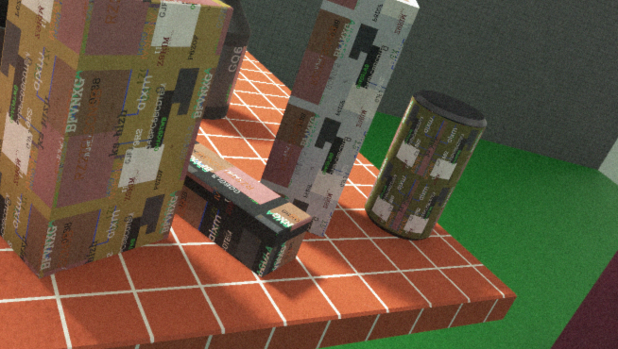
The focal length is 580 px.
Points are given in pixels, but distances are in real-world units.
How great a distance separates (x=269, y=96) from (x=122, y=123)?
1.448 ft

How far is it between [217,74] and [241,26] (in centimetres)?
5.4

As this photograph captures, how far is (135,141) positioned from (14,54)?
78 millimetres

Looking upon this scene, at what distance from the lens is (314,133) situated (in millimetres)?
440

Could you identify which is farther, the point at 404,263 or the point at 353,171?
the point at 353,171

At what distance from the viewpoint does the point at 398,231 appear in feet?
1.688

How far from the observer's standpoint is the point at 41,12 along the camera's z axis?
282 millimetres

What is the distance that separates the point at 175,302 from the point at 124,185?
7.7 cm

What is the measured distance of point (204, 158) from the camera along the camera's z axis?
0.440 metres

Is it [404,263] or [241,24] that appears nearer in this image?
[404,263]

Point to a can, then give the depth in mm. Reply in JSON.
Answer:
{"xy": [423, 164], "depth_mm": 488}

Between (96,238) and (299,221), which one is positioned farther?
(299,221)

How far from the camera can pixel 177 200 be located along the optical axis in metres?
0.387

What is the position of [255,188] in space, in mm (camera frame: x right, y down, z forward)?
(-39, 10, 426)

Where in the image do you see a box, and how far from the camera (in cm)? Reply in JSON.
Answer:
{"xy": [337, 92], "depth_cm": 42.6}

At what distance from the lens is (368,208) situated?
1.746ft

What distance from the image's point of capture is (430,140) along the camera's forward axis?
0.480 meters

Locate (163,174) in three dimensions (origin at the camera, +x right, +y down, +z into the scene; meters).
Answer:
(-0.092, 0.000, 0.362)

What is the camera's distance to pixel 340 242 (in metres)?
0.478
